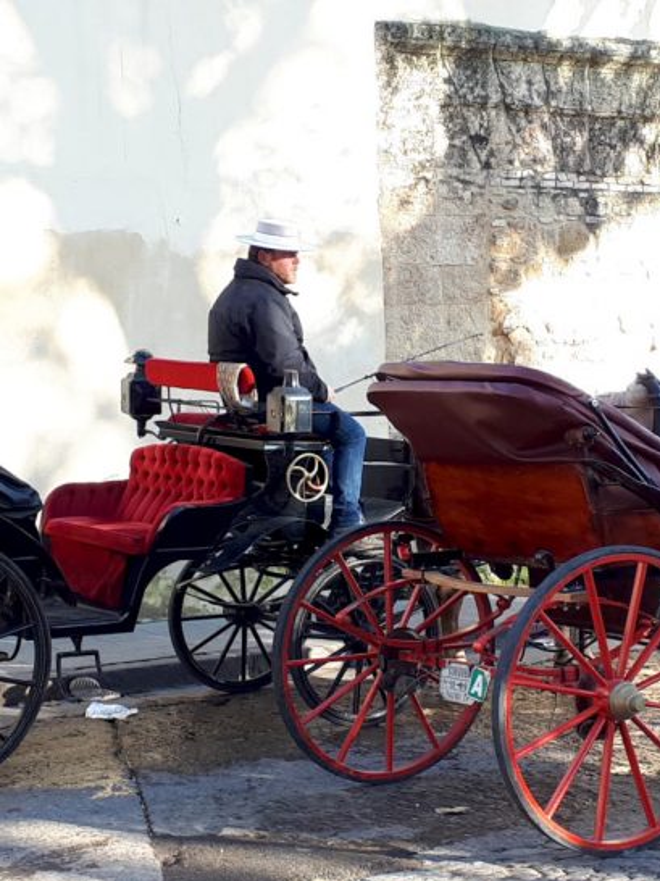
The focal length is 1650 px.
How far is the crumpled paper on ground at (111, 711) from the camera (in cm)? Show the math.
Edge pixels: (85, 709), (137, 713)
Actual size ~ 20.8 cm
Size in the image = sqrt((137 - 85)**2 + (713 - 709)**2) = 52 px
Distance from the camera = focal length * actual size / size in the image = 1650 * 20.8 / 52 = 660.0 cm
